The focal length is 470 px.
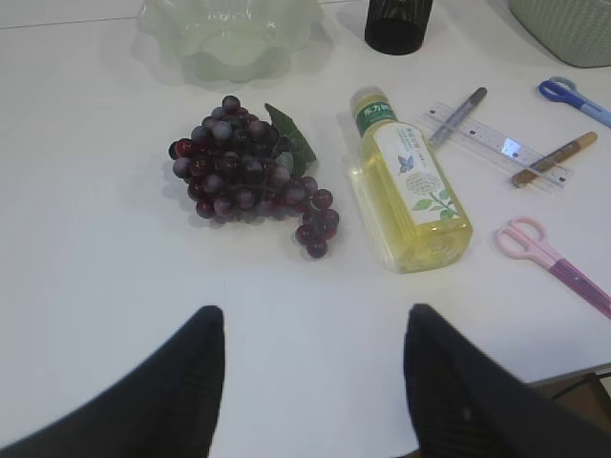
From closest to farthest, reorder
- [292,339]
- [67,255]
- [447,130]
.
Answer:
[292,339], [67,255], [447,130]

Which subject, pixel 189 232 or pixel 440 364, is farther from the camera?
pixel 189 232

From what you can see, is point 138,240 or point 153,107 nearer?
point 138,240

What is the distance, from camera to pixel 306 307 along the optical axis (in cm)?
38.6

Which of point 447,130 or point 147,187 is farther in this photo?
point 447,130

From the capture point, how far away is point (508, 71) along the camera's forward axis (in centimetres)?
60.6

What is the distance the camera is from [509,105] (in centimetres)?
56.1

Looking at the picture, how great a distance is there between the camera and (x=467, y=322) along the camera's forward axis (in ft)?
1.260

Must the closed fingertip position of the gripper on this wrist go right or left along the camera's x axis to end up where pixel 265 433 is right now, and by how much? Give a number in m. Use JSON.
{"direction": "left", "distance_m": 0.030}

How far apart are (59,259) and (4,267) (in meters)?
0.044

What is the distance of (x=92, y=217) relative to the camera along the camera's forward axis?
0.435m

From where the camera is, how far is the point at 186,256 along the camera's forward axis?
41.3cm

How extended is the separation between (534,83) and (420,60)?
0.466 feet

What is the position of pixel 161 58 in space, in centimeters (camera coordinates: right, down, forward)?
(-18.1, -19.5, 59.4)

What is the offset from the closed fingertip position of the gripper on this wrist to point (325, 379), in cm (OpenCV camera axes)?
(1.2, 9.2, 23.0)

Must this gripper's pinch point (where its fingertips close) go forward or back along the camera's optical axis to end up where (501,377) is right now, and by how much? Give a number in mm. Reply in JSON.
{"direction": "back", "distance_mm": 36}

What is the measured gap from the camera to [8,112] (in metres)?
0.522

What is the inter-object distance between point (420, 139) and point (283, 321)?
0.668 feet

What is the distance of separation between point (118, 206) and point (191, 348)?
38.4cm

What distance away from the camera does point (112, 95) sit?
545 millimetres

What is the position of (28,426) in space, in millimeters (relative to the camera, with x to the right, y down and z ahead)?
(-190, 146, 324)

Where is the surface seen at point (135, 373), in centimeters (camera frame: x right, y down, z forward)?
(-3.1, 2.9, 8.6)

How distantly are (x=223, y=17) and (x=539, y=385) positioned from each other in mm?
568

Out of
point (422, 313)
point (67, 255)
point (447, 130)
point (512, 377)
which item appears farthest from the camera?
point (447, 130)

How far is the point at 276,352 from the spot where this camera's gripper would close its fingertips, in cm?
25.4

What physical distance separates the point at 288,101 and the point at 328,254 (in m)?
0.217

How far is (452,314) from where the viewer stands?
0.388 m
